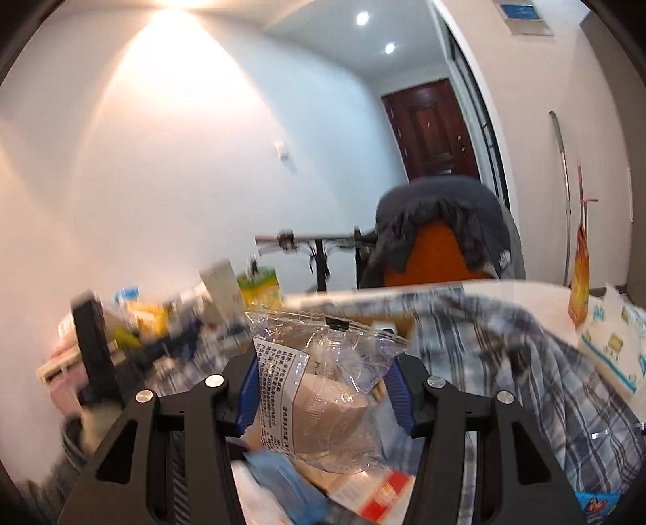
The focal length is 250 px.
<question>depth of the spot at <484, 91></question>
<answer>Around 93.4 cm.</answer>
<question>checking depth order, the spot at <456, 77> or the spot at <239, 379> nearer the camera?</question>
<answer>The spot at <239, 379>.</answer>
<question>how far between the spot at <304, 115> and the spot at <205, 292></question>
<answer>Around 156.9 cm.</answer>
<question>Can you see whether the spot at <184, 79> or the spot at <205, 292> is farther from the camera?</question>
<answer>The spot at <184, 79>.</answer>
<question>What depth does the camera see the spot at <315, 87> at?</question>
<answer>Around 175.9 cm.</answer>
